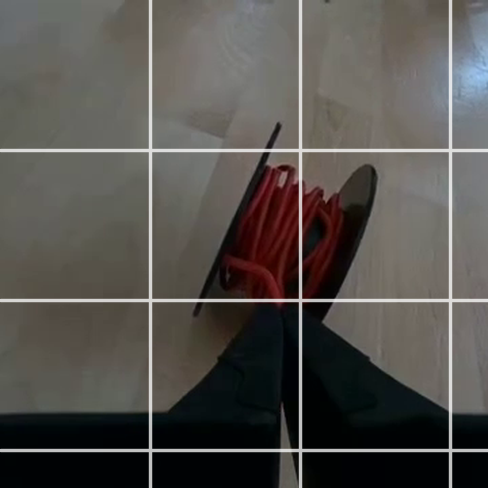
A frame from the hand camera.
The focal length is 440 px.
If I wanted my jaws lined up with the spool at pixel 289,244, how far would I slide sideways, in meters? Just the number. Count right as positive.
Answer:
+0.006
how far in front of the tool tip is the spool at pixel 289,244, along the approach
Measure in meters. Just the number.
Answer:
0.037
